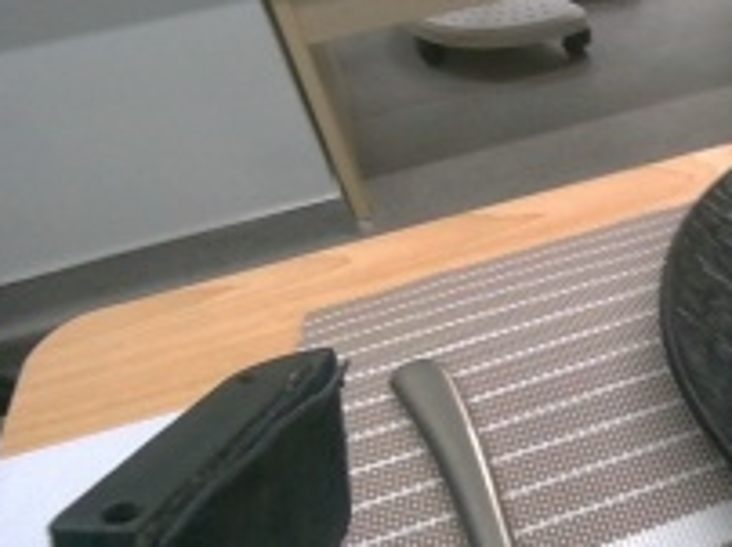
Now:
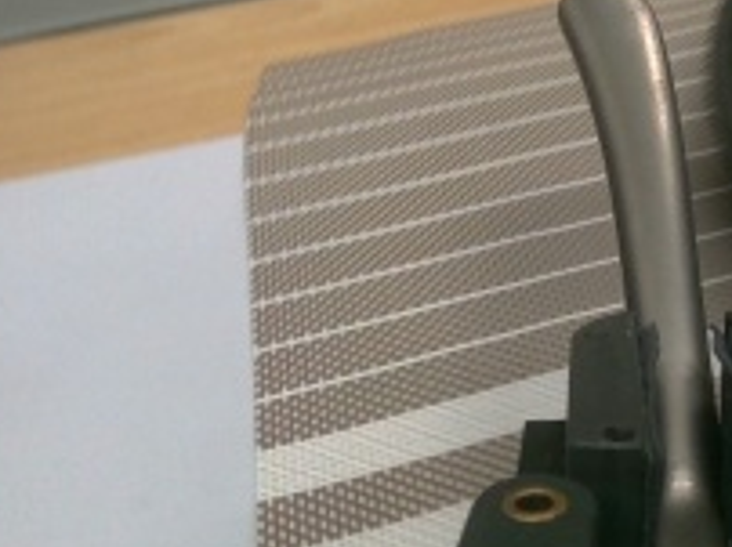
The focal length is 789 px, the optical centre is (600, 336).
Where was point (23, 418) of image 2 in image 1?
out of view
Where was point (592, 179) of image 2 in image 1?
[575, 396]
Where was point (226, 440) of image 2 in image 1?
out of view
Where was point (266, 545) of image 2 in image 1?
out of view
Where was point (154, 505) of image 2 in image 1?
out of view
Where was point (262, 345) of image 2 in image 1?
out of view
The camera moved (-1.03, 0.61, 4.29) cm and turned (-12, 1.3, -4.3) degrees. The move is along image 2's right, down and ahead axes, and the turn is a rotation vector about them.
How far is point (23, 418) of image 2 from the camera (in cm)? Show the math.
In image 1: out of view, so can't triangulate
Depth ≈ 16.2 cm
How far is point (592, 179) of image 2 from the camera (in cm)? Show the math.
In image 1: (575, 396)
Lens distortion: small
Corrected for the turn = (575, 396) rotated by (12, -1.3, 4.3) degrees = (559, 227)
Shift in y = 227 − 179 = 48 px
Pixels from centre = 227 − 336 = -109 px
Depth = (focal length × move down − pixels from centre × move ahead) / shift = (789 × 0.61 − (-109) × 4.29) / 48 = (481.29 − (-467.61)) / 48 = 948.9 / 48 = 19.8 cm
